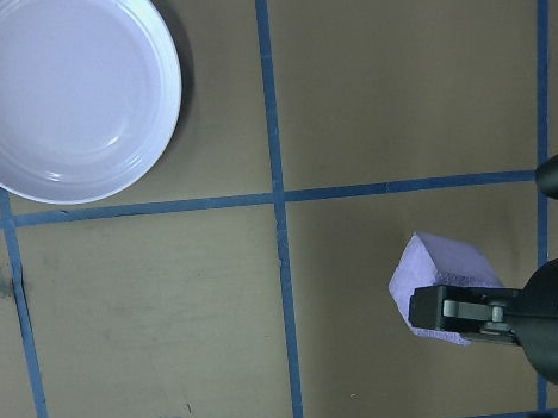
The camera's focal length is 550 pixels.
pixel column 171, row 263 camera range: 19.9 in
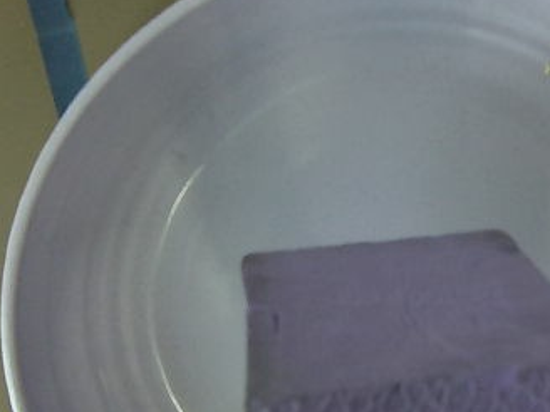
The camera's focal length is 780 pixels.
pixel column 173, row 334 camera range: 8.5 in
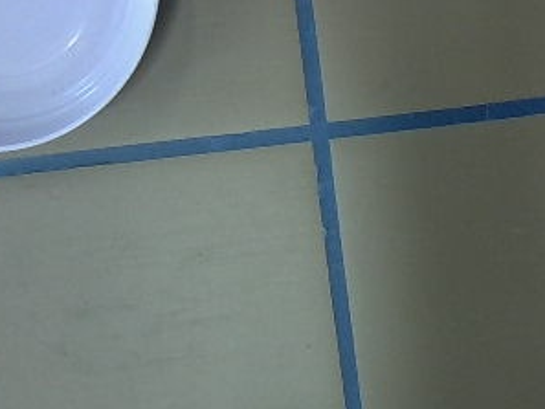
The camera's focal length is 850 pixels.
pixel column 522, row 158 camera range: 19.0 in
